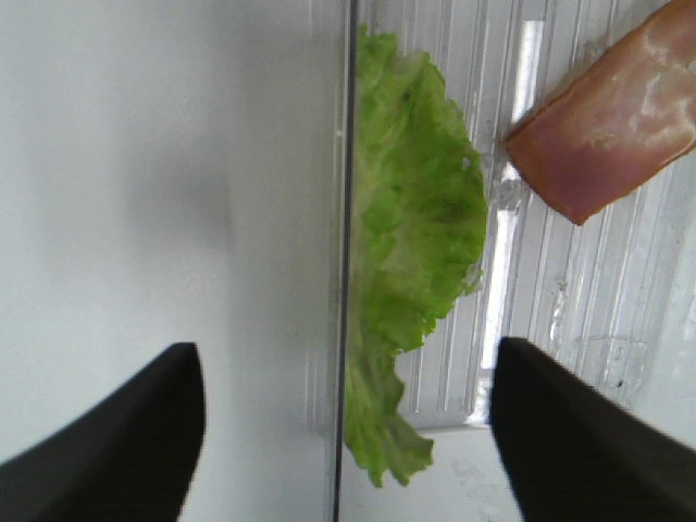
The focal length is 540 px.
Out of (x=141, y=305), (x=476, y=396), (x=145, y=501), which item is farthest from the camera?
(x=476, y=396)

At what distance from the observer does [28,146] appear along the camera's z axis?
0.15 metres

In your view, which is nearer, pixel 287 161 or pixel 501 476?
pixel 287 161

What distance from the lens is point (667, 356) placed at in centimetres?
21.8

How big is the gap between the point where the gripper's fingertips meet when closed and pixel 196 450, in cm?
3.5

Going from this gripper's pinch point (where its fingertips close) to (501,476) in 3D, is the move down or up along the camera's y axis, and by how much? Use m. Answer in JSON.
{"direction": "down", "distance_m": 0.053}

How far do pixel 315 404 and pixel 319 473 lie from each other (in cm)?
3.1

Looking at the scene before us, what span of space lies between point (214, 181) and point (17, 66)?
0.06m

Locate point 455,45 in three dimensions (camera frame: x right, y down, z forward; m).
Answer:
(0.033, -0.059, 0.165)

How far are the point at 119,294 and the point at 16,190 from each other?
0.136 ft

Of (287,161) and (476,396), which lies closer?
(287,161)

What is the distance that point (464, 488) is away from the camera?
18.6cm

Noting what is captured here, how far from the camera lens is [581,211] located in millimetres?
183

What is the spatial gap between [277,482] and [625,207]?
6.37 inches

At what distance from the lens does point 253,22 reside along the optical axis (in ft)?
0.50

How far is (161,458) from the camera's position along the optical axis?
0.314ft

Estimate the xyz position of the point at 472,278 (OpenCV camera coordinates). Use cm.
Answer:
(4.5, 1.5, 19.0)

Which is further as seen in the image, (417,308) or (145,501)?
(417,308)

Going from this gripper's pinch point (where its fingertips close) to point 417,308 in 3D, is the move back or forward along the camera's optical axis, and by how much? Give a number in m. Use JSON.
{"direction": "forward", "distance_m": 0.062}

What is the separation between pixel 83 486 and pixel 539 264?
16.3cm

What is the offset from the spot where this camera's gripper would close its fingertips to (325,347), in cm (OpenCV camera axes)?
(-0.7, 0.7, 6.8)

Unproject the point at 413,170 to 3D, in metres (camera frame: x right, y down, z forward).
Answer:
(0.021, -0.021, 0.166)

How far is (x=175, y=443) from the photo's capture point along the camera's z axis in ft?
0.34

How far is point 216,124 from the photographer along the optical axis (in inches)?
6.28

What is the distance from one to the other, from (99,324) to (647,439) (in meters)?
0.15

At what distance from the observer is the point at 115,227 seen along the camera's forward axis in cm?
16.3

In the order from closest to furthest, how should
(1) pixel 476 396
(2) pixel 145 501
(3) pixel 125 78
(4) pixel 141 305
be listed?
(2) pixel 145 501, (3) pixel 125 78, (4) pixel 141 305, (1) pixel 476 396
